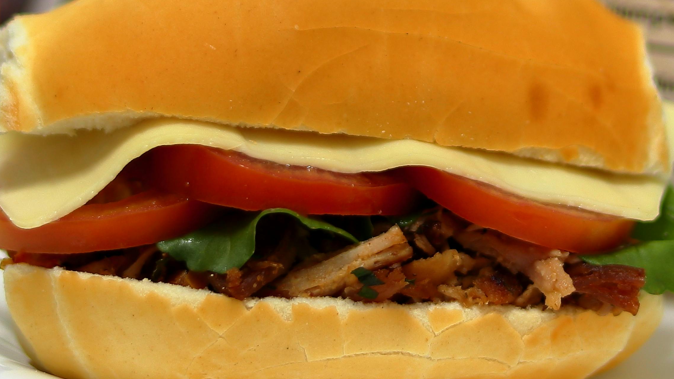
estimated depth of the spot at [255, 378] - 15 in
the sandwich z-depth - 16 in
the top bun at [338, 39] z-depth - 16 in
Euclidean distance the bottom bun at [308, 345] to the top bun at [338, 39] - 2 in
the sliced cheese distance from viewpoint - 16 in
